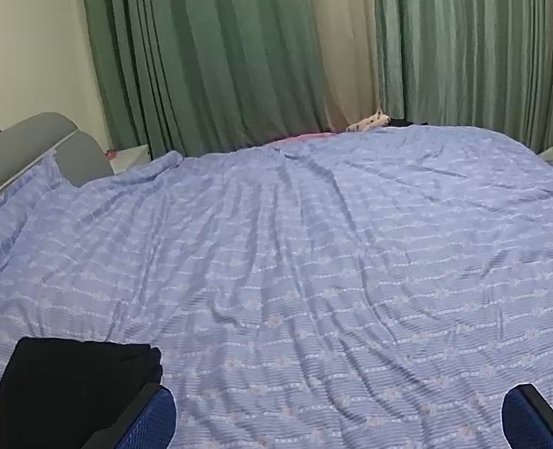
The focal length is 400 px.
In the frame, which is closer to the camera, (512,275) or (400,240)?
(512,275)

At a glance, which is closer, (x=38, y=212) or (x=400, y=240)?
(x=400, y=240)

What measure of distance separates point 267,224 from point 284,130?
1539 millimetres

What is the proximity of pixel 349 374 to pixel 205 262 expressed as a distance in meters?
0.451

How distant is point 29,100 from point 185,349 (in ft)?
5.577

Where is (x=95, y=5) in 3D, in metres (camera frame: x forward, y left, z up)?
(1.978, 1.142, 1.350)

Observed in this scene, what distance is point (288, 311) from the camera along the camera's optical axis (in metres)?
0.693

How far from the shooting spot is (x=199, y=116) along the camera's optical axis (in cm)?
236.5

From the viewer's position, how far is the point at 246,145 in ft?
8.092

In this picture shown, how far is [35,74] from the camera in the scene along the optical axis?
1.683 m

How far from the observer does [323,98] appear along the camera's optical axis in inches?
91.08

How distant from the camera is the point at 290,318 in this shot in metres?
0.676

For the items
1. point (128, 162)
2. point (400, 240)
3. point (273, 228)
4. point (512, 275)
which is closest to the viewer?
point (512, 275)

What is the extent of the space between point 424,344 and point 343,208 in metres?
0.493

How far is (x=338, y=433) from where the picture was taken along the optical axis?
0.470 metres

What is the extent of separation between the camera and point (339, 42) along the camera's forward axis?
7.057 ft

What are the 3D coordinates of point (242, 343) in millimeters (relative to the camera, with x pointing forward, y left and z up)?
(644, 60, -198)

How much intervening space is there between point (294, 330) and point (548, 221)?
0.716m

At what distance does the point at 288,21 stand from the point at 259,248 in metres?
1.714

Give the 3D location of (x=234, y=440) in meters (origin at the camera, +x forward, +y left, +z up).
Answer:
(0.488, 0.067, -0.293)

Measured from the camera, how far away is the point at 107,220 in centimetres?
103.7

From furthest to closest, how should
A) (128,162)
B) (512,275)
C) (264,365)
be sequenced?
(128,162), (512,275), (264,365)
